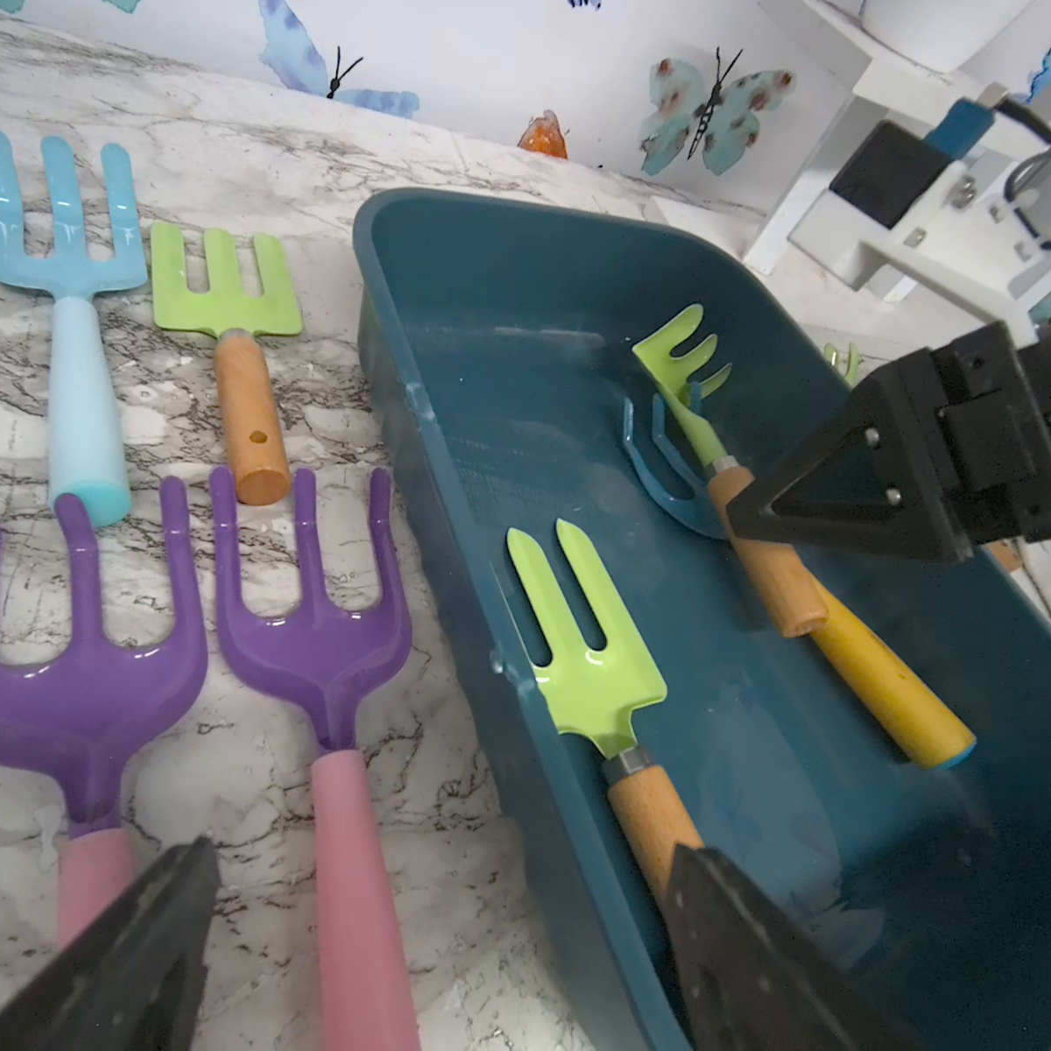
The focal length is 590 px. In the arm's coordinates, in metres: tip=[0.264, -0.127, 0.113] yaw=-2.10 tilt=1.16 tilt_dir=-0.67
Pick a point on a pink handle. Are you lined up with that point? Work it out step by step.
Pink handle: pixel (363, 909)
Where the gripper would land if it went straight down: (349, 932)
Error right in the image ~ 0.004 m
Error up in the image ~ 0.006 m
Image right, in the arm's axes = (cos(yaw), sin(yaw)) = (cos(-2.10), sin(-2.10)) = (-0.505, -0.863)
Image up, in the arm's axes = (-sin(yaw), cos(yaw)) = (0.863, -0.505)
Move = error right * image right + error up * image up = 0.004 * (-0.505, -0.863) + 0.006 * (0.863, -0.505) = (0.003, -0.006) m
Goal = tip + move = (0.264, -0.127) + (0.003, -0.006) = (0.267, -0.133) m
Distance to move = sqrt(0.003**2 + (-0.006)**2) = 0.007 m
Lined up (within 0.02 m)? 0.007 < 0.02, so yes
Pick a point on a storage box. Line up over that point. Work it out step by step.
Storage box: pixel (499, 363)
Where the gripper would land if it went straight down: (349, 932)
Error right in the image ~ 0.062 m
Error up in the image ~ 0.258 m
Image right, in the arm's axes = (cos(yaw), sin(yaw)) = (cos(-2.10), sin(-2.10)) = (-0.505, -0.863)
Image up, in the arm's axes = (-sin(yaw), cos(yaw)) = (0.863, -0.505)
Move = error right * image right + error up * image up = 0.062 * (-0.505, -0.863) + 0.258 * (0.863, -0.505) = (0.191, -0.184) m
Goal = tip + move = (0.264, -0.127) + (0.191, -0.184) = (0.455, -0.311) m
Distance to move = sqrt(0.191**2 + (-0.184)**2) = 0.265 m
Lined up before moving (within 0.02 m)? 0.265 >= 0.02, so no
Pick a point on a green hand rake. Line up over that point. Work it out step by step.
Green hand rake: pixel (678, 350)
Where the gripper would land if it went straight down: (349, 932)
Error right in the image ~ 0.170 m
Error up in the image ~ 0.280 m
Image right, in the arm's axes = (cos(yaw), sin(yaw)) = (cos(-2.10), sin(-2.10)) = (-0.505, -0.863)
Image up, in the arm's axes = (-sin(yaw), cos(yaw)) = (0.863, -0.505)
Move = error right * image right + error up * image up = 0.170 * (-0.505, -0.863) + 0.280 * (0.863, -0.505) = (0.156, -0.288) m
Goal = tip + move = (0.264, -0.127) + (0.156, -0.288) = (0.420, -0.415) m
Distance to move = sqrt(0.156**2 + (-0.288)**2) = 0.328 m
Lined up before moving (within 0.02 m)? 0.328 >= 0.02, so no
